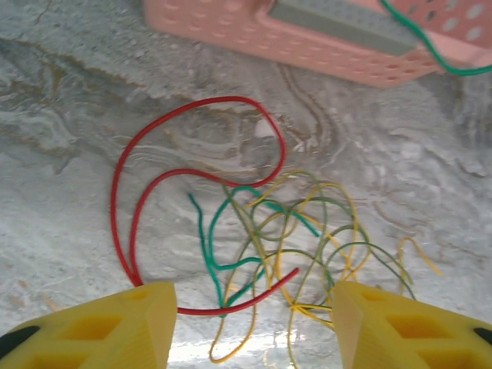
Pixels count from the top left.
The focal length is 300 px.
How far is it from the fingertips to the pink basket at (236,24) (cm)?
14.6

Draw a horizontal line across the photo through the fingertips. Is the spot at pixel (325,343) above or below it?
below

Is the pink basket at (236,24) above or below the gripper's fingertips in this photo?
above

